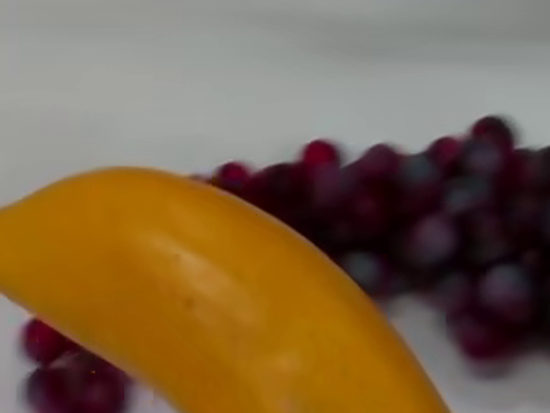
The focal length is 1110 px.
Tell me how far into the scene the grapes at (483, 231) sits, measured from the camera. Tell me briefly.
Estimated at 0.419 meters.
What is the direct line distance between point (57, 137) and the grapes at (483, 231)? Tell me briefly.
roughly 0.235 meters
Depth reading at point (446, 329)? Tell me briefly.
It's 0.441 meters away.
